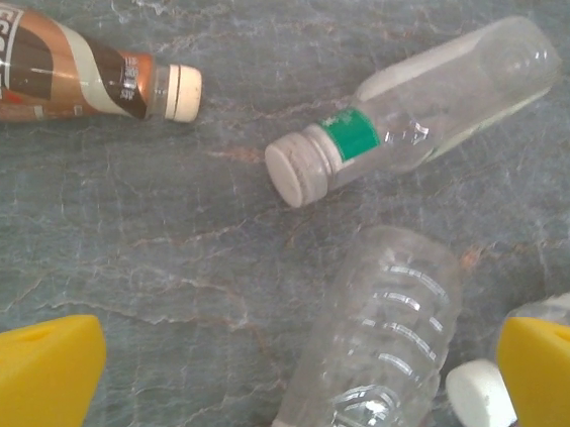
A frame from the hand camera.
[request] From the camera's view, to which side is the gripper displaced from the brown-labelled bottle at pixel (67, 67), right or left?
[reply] Right
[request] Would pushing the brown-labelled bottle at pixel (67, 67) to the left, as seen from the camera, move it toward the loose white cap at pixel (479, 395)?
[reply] No
